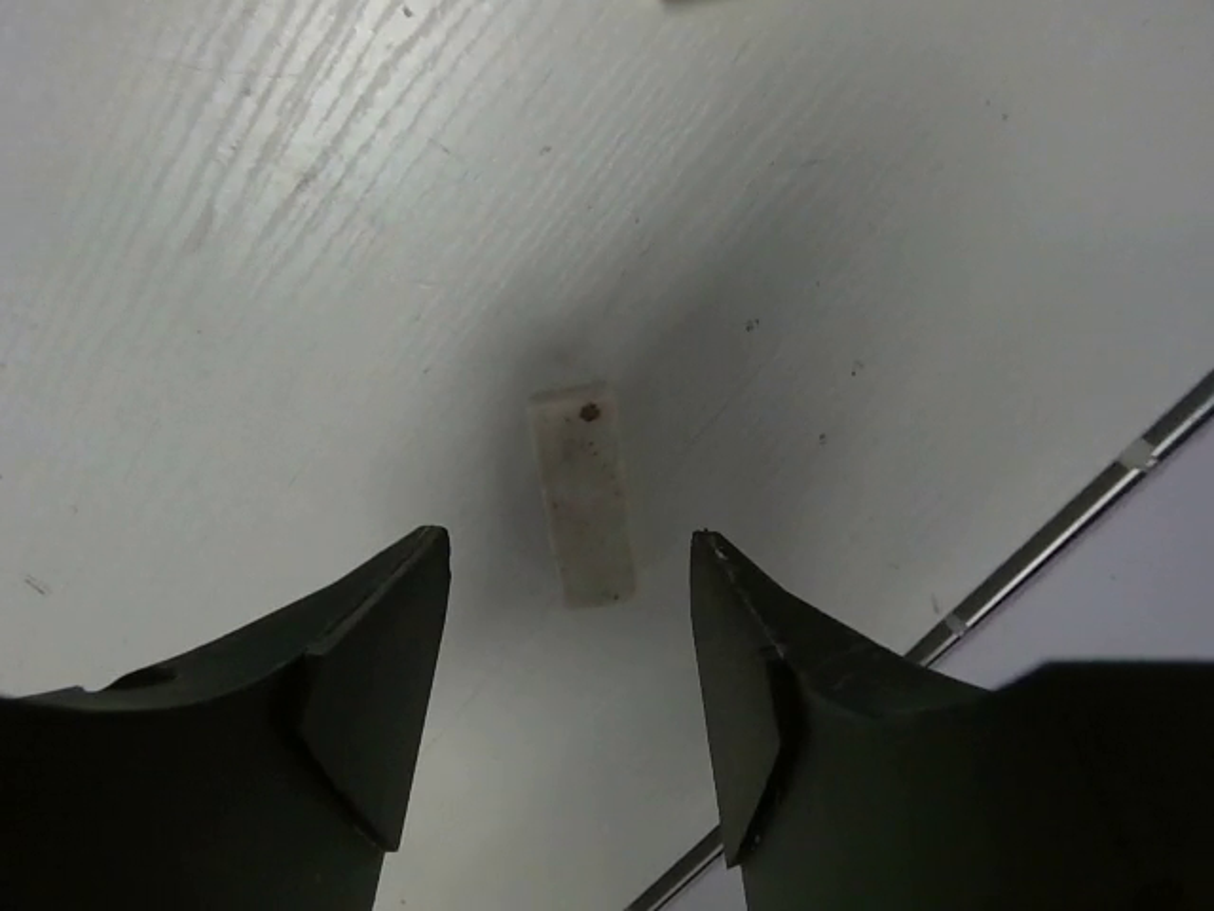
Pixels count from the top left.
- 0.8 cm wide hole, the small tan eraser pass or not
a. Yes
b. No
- b
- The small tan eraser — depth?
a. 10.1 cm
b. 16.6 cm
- b
